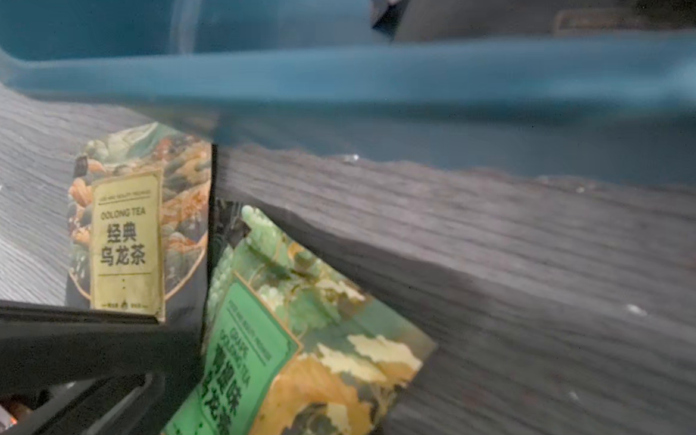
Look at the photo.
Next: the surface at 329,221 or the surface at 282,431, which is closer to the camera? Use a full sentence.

Comparing the surface at 329,221 with the surface at 282,431, the nearer to the camera is the surface at 282,431.

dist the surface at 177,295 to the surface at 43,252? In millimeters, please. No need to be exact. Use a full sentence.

distance from the surface at 177,295 to the surface at 43,252 is roughly 91mm

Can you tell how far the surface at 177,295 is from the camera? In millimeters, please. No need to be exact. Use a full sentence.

In camera coordinates, the surface at 177,295 has a depth of 116mm.

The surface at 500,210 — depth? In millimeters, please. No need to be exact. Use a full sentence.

The z-distance from the camera to the surface at 500,210 is 97mm.

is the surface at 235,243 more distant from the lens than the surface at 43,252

no

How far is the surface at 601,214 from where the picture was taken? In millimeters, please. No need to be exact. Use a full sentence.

The distance between the lens and the surface at 601,214 is 91mm.

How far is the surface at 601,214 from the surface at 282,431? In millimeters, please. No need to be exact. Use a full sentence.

The surface at 601,214 and the surface at 282,431 are 77mm apart.

